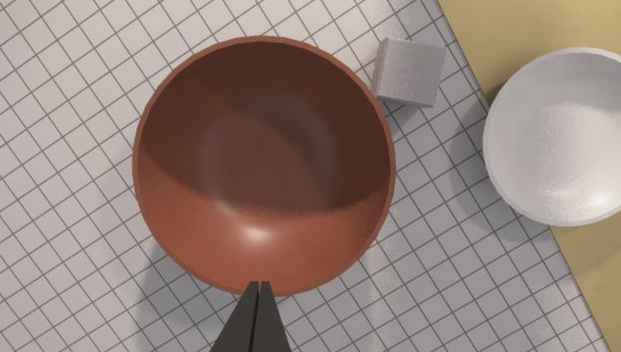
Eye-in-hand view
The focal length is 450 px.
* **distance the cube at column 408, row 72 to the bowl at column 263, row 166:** 10.5 cm
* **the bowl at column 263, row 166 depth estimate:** 28.9 cm
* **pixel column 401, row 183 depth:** 29.4 cm
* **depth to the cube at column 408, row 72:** 25.1 cm
